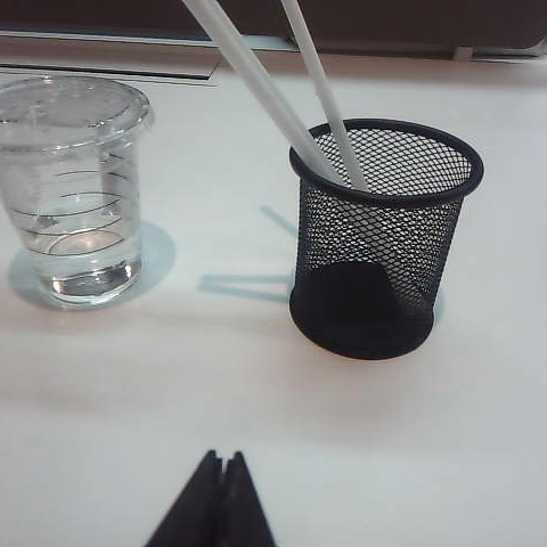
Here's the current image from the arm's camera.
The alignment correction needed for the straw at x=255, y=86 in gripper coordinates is 0.2cm to the left and 3.4cm up.
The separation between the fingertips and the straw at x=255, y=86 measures 16.9cm.
